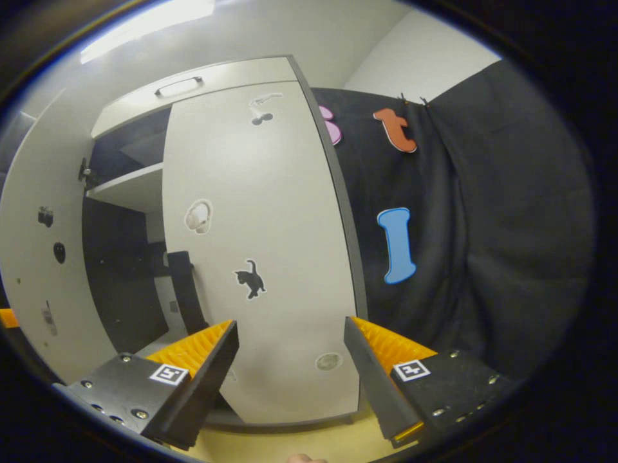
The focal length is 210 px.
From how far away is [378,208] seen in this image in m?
0.747

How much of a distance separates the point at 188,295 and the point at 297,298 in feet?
0.469

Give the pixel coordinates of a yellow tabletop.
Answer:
(275, 444)

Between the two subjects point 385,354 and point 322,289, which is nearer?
point 385,354

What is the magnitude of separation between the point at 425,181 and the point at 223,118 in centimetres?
82.7

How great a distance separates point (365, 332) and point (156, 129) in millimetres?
555

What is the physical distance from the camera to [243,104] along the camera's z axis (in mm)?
274

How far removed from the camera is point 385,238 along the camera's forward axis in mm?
752

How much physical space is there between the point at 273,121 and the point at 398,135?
2.329 feet

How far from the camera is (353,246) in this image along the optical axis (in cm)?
29.0

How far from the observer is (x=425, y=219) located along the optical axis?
0.776 metres

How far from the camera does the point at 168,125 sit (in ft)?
0.799

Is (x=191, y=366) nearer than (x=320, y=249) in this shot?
Yes

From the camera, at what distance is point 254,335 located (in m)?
0.248

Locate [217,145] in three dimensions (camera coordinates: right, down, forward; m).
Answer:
(-0.131, -0.146, 0.258)

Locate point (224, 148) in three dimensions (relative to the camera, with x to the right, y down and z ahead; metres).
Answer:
(-0.120, -0.138, 0.259)

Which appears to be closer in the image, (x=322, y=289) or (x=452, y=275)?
(x=322, y=289)

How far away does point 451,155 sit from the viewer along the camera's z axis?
0.767 m

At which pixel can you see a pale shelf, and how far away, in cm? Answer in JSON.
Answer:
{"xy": [127, 186], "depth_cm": 29.1}
